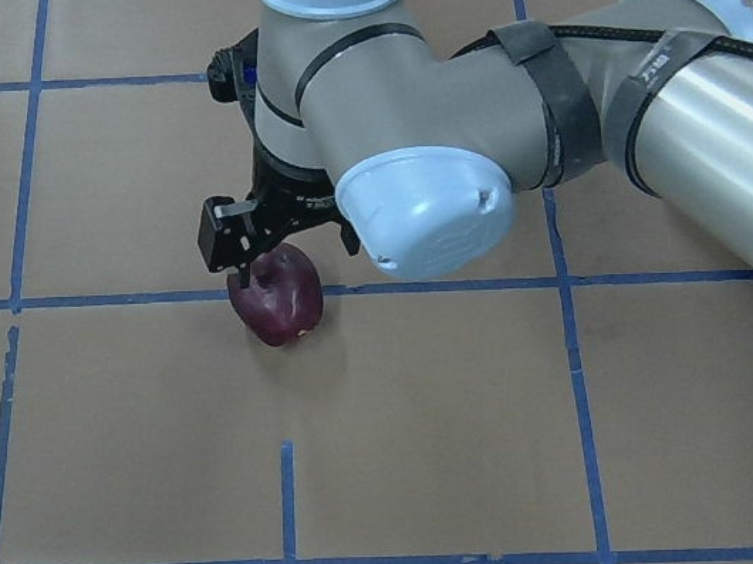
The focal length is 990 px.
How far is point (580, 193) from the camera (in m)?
0.909
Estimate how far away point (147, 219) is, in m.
0.921
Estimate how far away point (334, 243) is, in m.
0.901
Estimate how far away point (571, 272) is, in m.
0.877
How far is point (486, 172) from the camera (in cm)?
46.0
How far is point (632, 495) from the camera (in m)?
0.796
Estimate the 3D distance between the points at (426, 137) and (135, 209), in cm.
50.7
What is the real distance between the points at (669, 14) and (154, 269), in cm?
52.7
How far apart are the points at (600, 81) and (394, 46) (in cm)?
10.0
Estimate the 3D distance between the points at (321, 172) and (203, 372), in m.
0.287
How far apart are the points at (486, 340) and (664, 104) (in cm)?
43.1
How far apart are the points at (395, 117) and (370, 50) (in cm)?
4.1
